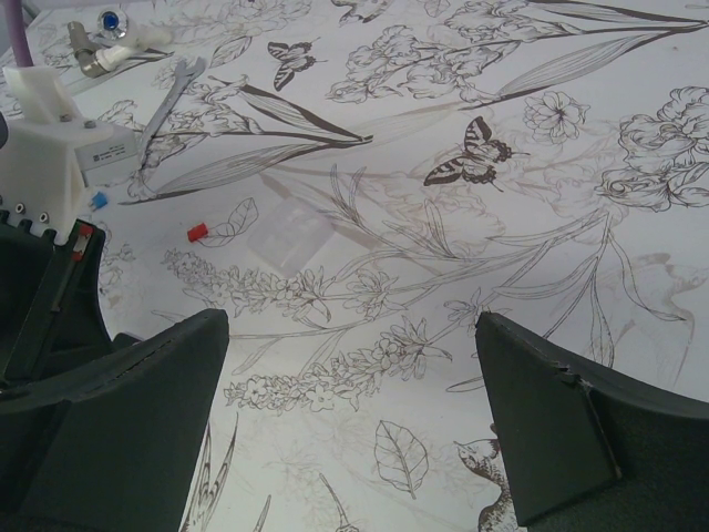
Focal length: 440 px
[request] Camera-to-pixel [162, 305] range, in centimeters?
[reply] 38.0cm from the camera.
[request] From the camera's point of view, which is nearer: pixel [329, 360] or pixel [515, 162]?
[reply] I'd say pixel [329, 360].
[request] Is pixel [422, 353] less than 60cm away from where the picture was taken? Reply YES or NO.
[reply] YES
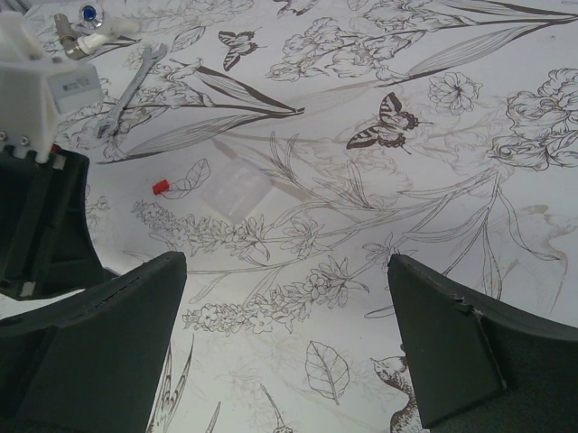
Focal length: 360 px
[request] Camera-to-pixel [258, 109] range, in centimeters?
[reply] 43.5cm from the camera.
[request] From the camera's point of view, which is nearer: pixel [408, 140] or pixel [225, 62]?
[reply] I'd say pixel [408, 140].
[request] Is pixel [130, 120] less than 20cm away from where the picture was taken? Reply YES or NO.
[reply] NO
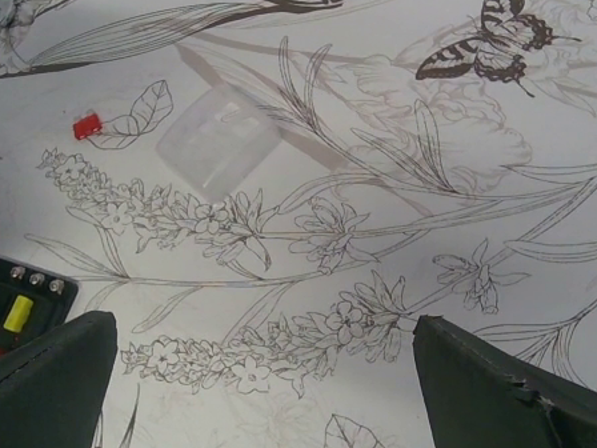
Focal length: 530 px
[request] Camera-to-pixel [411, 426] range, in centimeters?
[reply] 24.7cm from the camera.
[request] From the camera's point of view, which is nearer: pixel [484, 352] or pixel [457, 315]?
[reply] I'd say pixel [484, 352].
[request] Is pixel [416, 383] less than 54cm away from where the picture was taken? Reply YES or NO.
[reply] YES
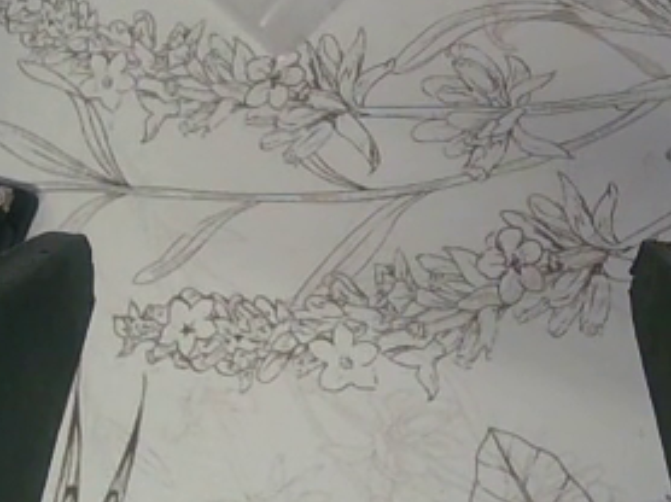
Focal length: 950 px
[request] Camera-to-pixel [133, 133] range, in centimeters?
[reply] 32.3cm from the camera.
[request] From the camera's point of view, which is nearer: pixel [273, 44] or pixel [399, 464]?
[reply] I'd say pixel [399, 464].
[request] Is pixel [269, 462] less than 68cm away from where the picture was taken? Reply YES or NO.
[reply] YES
